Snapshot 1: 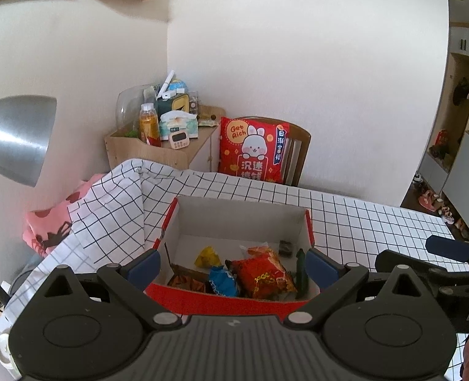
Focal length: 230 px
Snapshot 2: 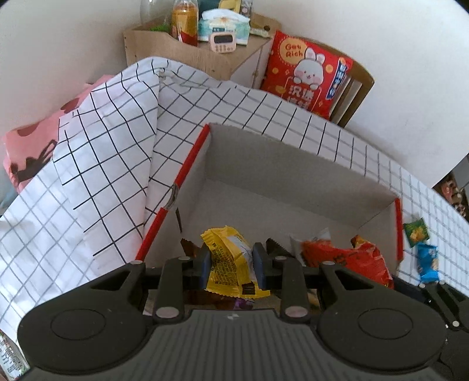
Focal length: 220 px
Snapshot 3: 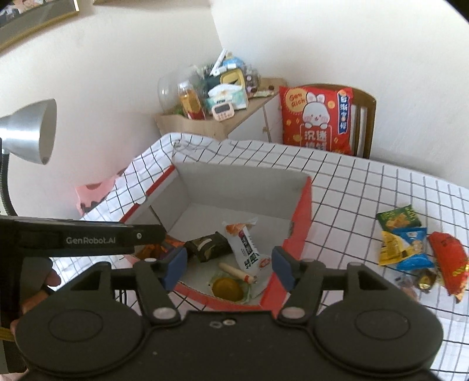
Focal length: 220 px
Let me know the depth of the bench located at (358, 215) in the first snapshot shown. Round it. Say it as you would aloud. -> Sixty centimetres
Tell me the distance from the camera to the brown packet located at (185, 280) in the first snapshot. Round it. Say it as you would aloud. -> Thirty-six centimetres
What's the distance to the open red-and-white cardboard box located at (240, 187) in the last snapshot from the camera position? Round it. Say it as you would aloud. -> Thirty-nine centimetres
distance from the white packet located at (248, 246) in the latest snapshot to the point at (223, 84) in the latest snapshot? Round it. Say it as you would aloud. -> Seventy-three centimetres
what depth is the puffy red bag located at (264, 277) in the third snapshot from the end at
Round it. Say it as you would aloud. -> Thirty-four centimetres
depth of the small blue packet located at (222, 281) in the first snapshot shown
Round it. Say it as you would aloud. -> Thirty-five centimetres
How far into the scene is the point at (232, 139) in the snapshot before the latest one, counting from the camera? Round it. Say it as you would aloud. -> Twenty-six centimetres
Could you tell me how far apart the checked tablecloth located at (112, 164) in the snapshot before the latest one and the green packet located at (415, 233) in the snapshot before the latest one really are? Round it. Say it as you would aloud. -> Fifty-eight centimetres
